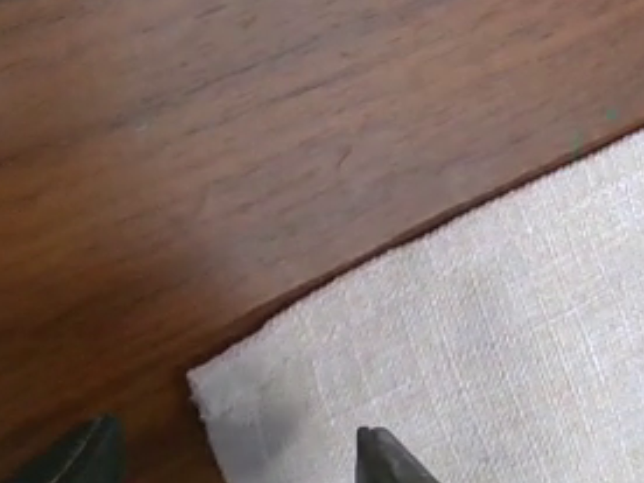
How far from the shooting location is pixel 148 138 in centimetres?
14.6

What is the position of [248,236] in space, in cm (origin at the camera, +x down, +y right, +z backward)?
(-0.1, -1.3, -15.5)

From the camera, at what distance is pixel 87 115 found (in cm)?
14.3

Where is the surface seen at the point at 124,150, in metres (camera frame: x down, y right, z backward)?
(-0.014, -0.032, -0.146)

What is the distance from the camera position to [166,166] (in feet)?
0.486

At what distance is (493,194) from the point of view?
0.556 feet

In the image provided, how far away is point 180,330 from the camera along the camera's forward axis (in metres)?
0.154

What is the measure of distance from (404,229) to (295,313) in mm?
25

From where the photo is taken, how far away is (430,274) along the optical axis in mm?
168

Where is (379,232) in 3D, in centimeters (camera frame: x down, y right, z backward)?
(-0.1, 1.0, -16.3)

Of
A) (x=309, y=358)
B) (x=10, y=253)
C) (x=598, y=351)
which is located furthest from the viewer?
(x=598, y=351)

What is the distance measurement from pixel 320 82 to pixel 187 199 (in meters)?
0.030

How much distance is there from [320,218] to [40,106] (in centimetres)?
5.0

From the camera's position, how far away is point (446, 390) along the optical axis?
0.571 feet

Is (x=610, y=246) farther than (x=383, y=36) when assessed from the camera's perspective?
Yes

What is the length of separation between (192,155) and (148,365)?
0.036 meters

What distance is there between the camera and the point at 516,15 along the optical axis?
0.536 feet

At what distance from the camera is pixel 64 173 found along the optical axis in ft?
0.470

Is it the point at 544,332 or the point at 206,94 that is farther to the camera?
the point at 544,332

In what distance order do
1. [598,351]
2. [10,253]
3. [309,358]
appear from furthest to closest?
[598,351] > [309,358] > [10,253]

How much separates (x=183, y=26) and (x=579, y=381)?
104 millimetres

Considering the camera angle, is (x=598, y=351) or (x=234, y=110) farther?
(x=598, y=351)
